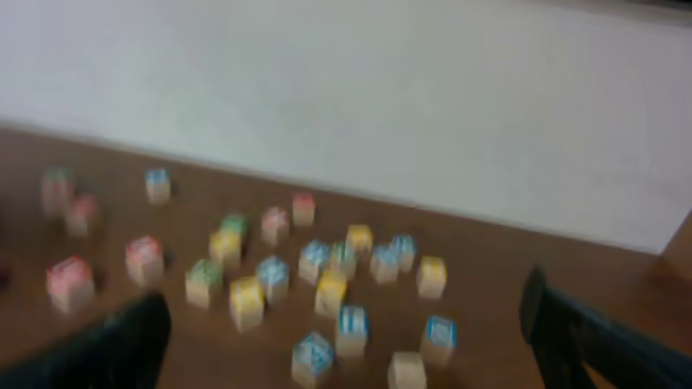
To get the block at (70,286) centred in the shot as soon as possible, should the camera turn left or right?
left
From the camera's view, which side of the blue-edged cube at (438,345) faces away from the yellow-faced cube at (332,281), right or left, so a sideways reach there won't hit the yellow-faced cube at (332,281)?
right
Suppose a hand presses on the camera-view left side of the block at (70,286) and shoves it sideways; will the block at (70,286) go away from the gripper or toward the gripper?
toward the gripper
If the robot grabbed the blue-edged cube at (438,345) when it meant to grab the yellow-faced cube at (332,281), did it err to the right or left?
right
